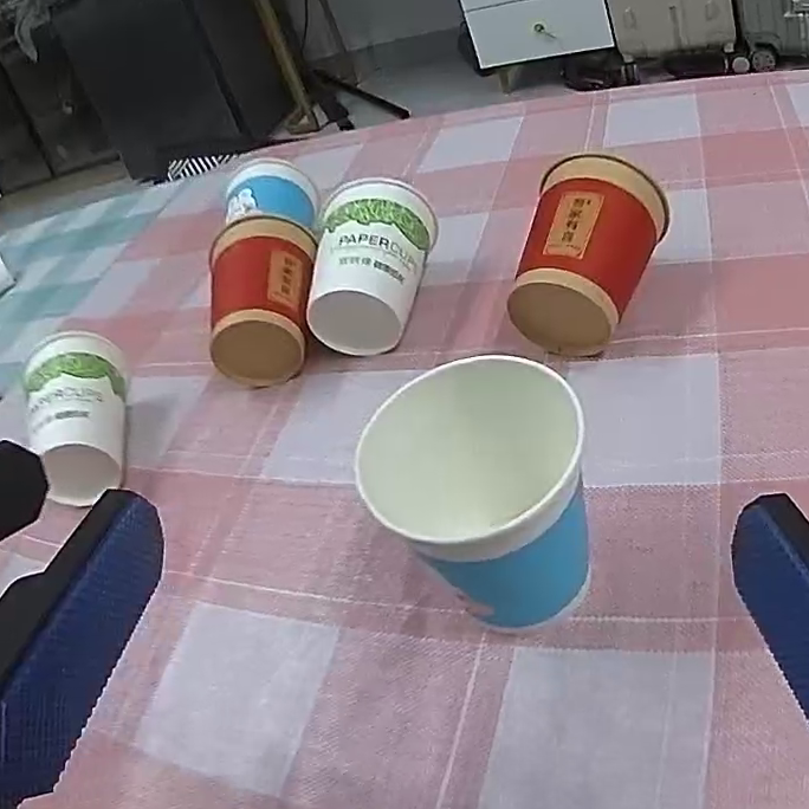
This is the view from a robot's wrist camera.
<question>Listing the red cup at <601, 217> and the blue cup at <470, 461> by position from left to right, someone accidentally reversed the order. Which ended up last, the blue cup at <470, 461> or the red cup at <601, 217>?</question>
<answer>the blue cup</answer>
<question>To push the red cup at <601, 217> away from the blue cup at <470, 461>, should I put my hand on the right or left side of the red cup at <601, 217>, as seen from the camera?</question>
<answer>left</answer>
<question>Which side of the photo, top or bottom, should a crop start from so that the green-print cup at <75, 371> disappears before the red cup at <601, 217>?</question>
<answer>bottom</answer>
